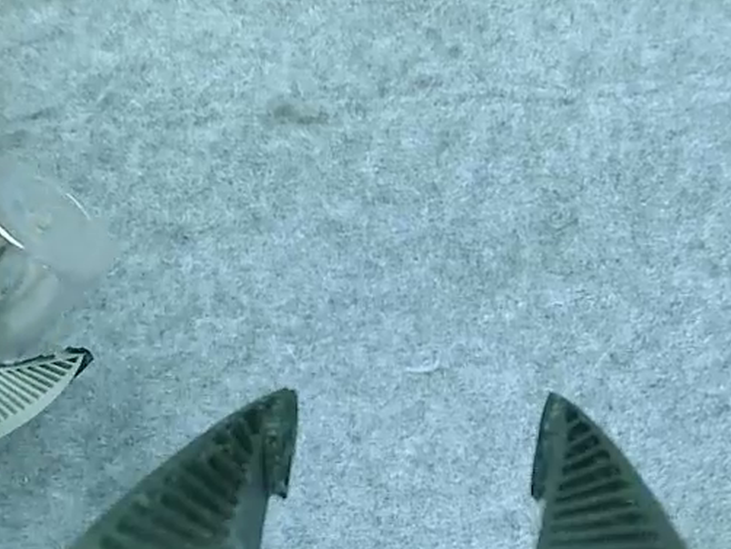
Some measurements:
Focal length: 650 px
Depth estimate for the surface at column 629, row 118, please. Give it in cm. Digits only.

27

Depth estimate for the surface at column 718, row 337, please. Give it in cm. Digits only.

28

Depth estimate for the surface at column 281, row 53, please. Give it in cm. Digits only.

25

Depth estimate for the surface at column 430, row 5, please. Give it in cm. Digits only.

25

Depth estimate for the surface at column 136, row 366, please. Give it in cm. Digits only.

26

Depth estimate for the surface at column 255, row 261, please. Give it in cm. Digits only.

26

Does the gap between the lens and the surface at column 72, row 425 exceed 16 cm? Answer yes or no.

yes

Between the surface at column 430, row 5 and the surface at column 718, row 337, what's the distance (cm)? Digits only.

18

